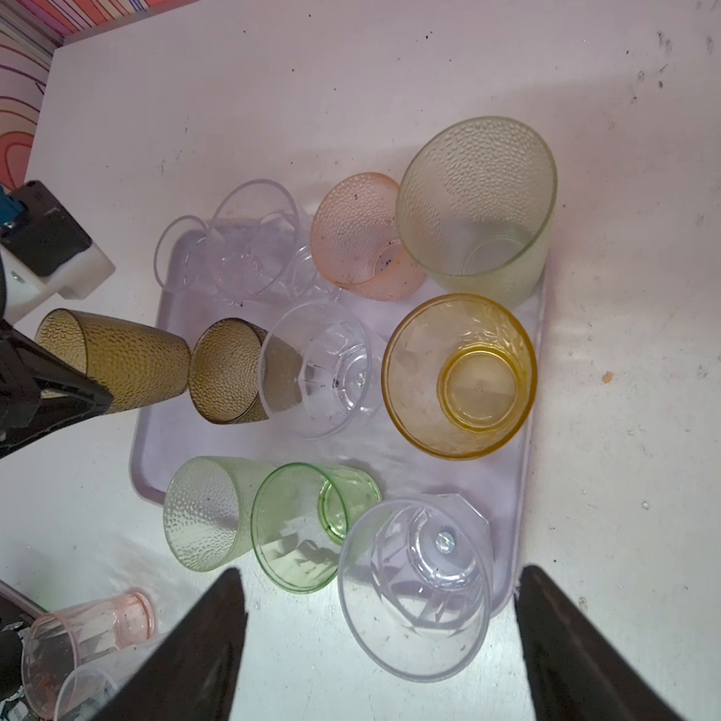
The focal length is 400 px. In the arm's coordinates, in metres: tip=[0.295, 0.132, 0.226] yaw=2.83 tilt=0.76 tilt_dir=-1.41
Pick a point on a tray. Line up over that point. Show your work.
Tray: at (175, 437)
Spot straight below the gripper: (489, 492)
Gap right in the picture ≈ -0.308 m
Gap up in the picture ≈ 0.040 m
Picture right, in the arm's axes = (cos(yaw), sin(yaw)) = (cos(2.83), sin(2.83)) = (-0.952, 0.307)
Picture up, in the arm's axes = (-sin(yaw), cos(yaw)) = (-0.307, -0.952)
Move = gap right × picture right + gap up × picture up = -0.308 × (-0.952, 0.307) + 0.040 × (-0.307, -0.952) = (0.281, -0.133) m
Target = tip + move = (0.295, 0.132) + (0.281, -0.133) = (0.576, -0.001) m
Distance to move = √(0.281² + (-0.133)²) = 0.311 m
Already lined up (within 0.02 m)? 0.311 ≥ 0.02, so no
